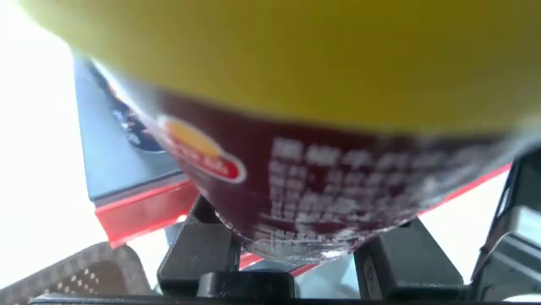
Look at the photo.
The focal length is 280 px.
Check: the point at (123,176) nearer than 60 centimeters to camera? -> Yes
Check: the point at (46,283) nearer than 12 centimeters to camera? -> No
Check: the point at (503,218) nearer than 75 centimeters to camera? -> Yes
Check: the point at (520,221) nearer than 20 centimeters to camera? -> No
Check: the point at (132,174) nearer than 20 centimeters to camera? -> No
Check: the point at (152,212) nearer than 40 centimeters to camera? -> Yes
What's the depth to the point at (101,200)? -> 23.2 centimeters
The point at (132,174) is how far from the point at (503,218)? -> 49.6 centimeters
